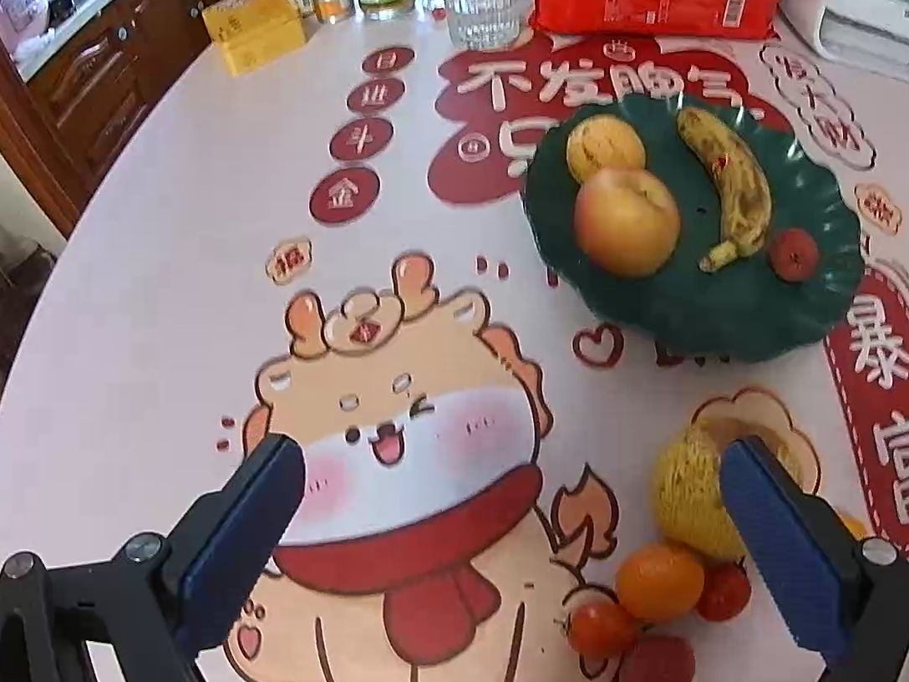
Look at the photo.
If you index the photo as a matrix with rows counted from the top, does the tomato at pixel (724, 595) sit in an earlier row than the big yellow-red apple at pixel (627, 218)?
no
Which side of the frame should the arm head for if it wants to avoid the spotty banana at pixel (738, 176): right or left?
left
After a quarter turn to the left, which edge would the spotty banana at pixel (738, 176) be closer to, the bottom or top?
top
